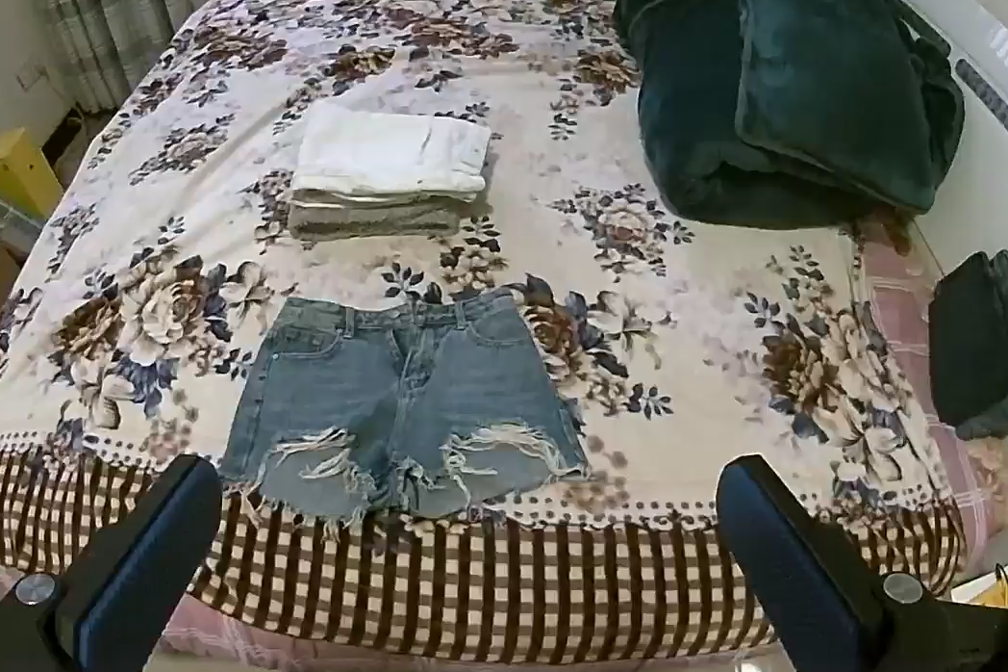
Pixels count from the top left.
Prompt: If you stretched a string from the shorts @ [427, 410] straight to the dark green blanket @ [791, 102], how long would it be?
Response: Roughly 733 millimetres

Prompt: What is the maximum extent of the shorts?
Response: Roughly 448 millimetres

